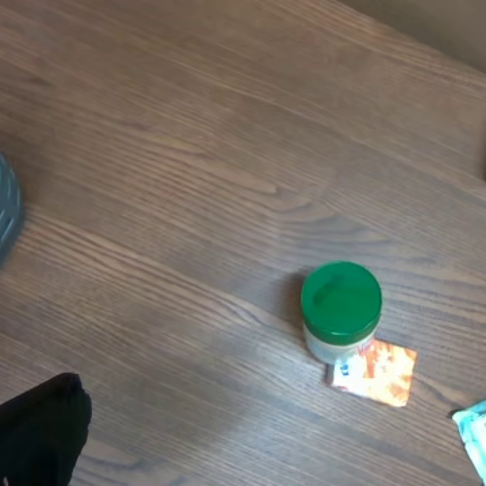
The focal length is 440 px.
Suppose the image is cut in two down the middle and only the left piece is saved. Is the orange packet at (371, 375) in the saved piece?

No

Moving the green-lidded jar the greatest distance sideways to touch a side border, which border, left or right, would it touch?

Left

